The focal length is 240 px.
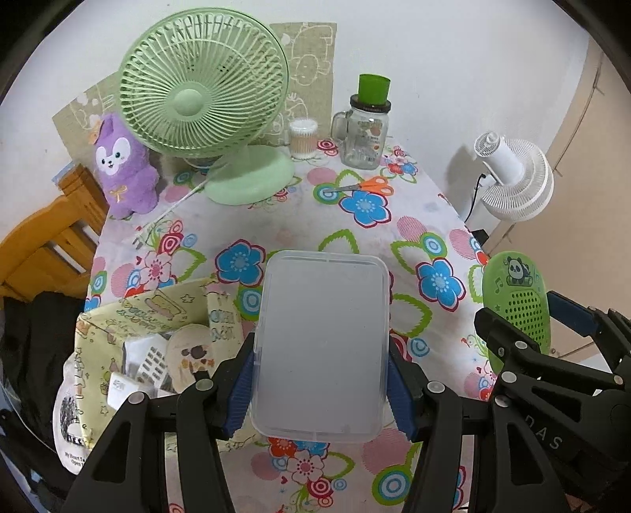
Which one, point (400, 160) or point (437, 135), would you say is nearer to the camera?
point (400, 160)

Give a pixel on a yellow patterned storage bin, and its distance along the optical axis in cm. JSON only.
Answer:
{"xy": [149, 347], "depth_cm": 23.6}

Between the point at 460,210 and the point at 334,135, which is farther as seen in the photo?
the point at 460,210

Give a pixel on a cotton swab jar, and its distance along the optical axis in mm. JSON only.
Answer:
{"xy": [302, 138], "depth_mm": 411}

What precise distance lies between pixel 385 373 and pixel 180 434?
0.262 feet

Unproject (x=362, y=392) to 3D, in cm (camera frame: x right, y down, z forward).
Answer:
(1.8, 4.8, 9.0)

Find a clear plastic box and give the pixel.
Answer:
(321, 343)

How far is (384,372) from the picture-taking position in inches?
3.66

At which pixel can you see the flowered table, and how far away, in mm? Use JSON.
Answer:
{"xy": [275, 221], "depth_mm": 368}

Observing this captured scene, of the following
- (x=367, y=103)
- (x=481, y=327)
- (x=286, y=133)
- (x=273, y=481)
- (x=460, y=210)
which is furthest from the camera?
(x=460, y=210)

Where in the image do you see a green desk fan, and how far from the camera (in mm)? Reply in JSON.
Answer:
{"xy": [204, 99], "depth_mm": 184}

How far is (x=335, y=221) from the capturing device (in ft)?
1.212

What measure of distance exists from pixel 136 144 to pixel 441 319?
57.1 centimetres

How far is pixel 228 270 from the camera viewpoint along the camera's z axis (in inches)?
12.69

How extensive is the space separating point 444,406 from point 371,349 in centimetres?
4.0

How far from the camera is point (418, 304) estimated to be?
0.305 m

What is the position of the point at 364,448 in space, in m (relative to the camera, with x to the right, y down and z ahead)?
(0.053, 0.192, 0.217)

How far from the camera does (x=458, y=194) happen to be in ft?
2.735

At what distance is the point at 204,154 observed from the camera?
280 millimetres

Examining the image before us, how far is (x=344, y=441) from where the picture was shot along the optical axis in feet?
0.274

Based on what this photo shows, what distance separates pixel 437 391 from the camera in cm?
7.0

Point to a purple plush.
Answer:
[122,166]

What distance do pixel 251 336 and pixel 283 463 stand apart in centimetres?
20.9
